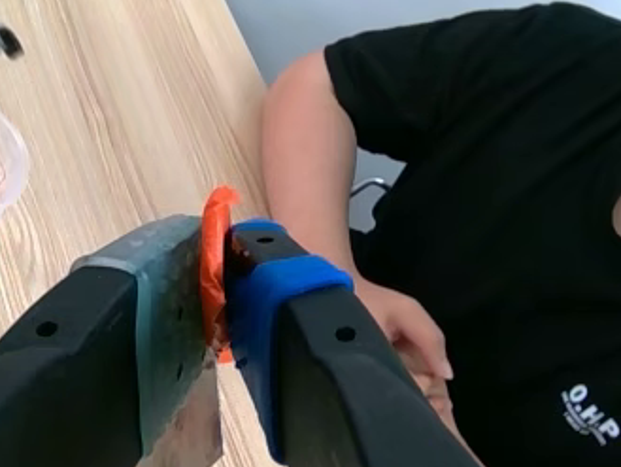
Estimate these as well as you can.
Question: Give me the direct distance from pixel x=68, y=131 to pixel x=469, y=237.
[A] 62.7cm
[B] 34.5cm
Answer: [B]

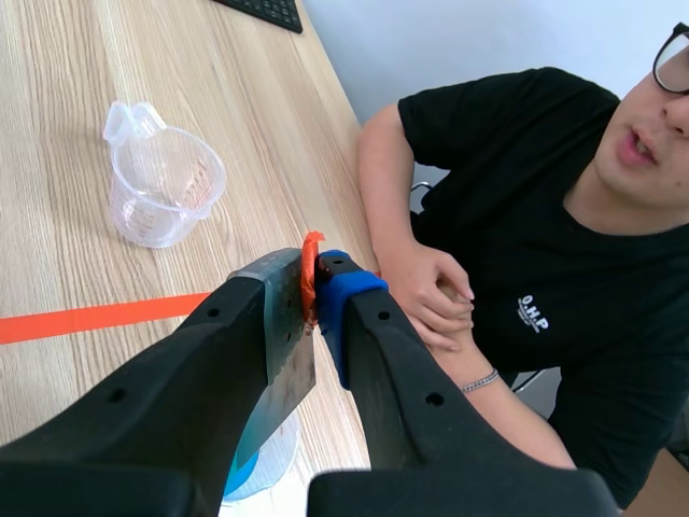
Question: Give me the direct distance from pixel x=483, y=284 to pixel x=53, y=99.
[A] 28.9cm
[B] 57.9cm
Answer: [B]

